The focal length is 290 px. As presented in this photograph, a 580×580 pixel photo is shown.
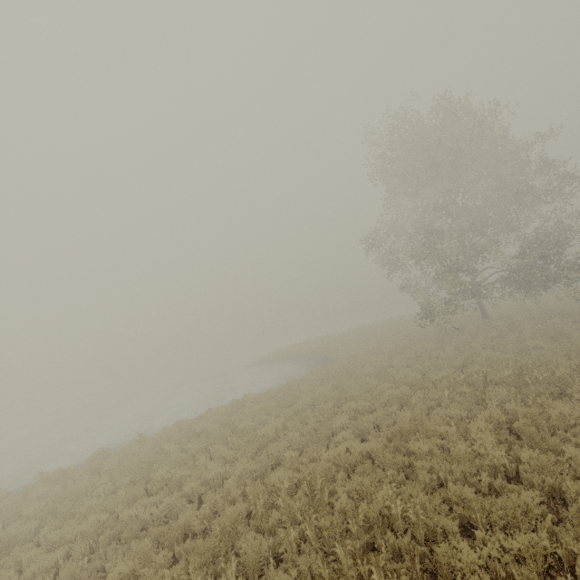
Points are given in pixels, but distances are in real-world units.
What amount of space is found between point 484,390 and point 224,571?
9234 mm

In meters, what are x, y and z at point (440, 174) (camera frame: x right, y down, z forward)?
(10.77, -8.25, 20.70)

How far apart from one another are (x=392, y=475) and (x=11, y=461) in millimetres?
23952

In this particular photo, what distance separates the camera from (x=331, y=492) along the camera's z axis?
7.48 m

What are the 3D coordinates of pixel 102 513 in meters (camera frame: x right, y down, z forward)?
(-5.76, 6.87, 8.92)

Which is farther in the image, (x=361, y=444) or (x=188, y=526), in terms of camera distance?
(x=361, y=444)

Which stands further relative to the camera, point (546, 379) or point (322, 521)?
point (546, 379)

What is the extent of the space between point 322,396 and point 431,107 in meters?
19.5

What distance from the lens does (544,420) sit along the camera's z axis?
747 centimetres

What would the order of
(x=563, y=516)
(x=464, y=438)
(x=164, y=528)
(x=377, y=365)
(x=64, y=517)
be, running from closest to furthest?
(x=563, y=516) < (x=164, y=528) < (x=464, y=438) < (x=64, y=517) < (x=377, y=365)

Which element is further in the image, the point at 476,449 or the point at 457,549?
the point at 476,449

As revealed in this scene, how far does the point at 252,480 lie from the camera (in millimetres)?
8922

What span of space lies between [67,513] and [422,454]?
1090 centimetres

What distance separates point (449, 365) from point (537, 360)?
135 inches

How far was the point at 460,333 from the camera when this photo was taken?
2156cm

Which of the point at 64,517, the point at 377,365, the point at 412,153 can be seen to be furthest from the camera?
the point at 412,153

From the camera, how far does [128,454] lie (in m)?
13.2

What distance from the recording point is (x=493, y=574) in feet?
14.9

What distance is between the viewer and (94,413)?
2775 centimetres

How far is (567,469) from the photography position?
19.5ft
